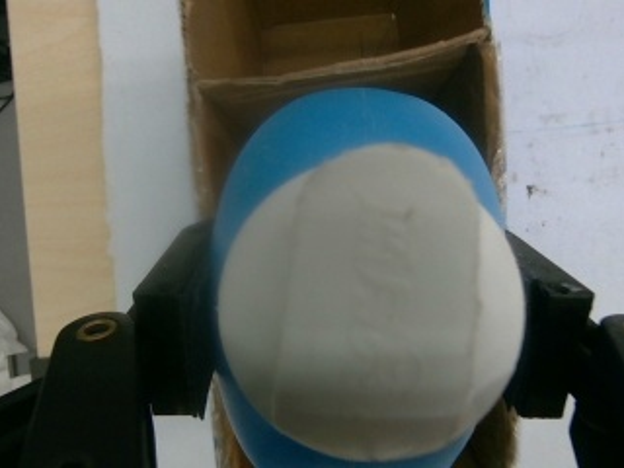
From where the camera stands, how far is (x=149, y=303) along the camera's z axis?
0.233 feet

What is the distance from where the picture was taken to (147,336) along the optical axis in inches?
2.85

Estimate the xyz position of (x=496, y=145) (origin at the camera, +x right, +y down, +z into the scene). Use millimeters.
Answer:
(58, -28, 134)

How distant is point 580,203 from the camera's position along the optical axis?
286 mm

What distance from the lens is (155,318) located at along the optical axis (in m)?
0.071

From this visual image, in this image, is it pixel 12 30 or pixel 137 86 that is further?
pixel 12 30

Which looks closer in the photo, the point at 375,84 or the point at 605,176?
the point at 375,84

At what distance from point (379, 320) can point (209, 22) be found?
0.490 feet

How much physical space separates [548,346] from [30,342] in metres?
1.220

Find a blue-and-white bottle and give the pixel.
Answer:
(365, 293)

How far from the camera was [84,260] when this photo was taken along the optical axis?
1.110 ft

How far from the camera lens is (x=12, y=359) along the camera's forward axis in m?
0.999

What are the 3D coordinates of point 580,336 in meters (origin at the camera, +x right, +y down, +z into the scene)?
(0.048, 0.018, 0.076)

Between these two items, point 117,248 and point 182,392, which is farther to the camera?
point 117,248

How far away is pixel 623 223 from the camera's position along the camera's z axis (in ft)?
0.931

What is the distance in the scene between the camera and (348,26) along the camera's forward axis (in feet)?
0.965

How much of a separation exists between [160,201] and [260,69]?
0.406ft
